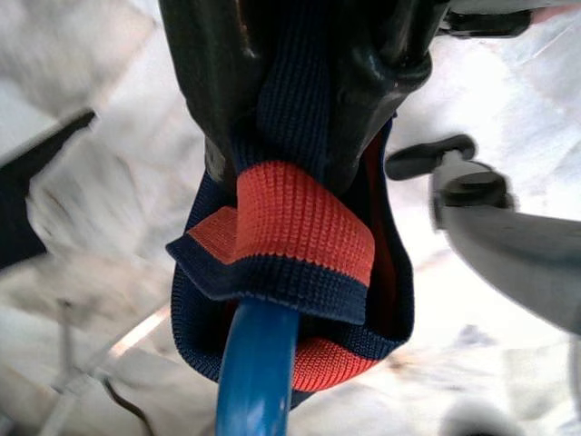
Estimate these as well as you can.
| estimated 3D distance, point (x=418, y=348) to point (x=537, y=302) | 82.4 centimetres. |
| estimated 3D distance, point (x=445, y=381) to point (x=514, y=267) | 93.2 centimetres. |
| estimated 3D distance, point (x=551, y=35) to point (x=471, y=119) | 18.0 centimetres. |
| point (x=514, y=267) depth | 26.3 centimetres. |
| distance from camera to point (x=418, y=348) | 99.0 centimetres. |
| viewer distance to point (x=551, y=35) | 63.6 centimetres. |
